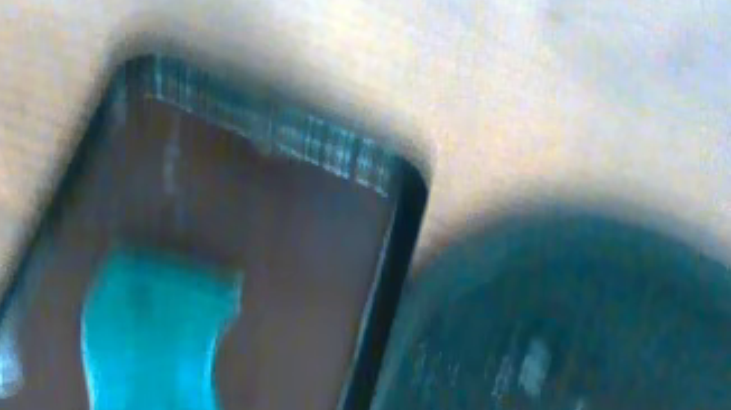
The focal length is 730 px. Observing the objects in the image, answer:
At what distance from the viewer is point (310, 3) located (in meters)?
0.47

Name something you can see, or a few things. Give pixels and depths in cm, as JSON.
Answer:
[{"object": "teal sponge", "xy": [146, 388], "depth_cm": 32.9}]

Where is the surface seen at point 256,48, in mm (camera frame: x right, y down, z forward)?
(-68, -96, 445)

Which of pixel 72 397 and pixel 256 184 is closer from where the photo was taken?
pixel 72 397

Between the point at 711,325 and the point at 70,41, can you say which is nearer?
the point at 70,41

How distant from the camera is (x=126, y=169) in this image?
1.253 feet

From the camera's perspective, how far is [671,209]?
52.1 cm

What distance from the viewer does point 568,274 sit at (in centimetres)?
45.7

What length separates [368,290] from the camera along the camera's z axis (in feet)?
1.34

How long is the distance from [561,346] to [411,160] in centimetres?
14.1

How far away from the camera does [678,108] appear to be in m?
0.56

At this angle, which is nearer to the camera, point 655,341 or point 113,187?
point 113,187

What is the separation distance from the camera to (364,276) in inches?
16.22

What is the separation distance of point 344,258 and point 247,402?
97mm

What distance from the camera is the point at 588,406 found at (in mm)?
431

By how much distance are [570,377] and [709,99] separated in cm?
26.1

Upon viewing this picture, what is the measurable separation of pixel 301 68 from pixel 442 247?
0.14 m

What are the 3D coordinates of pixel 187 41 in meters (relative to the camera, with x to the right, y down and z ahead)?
(-0.107, -0.098, 0.429)
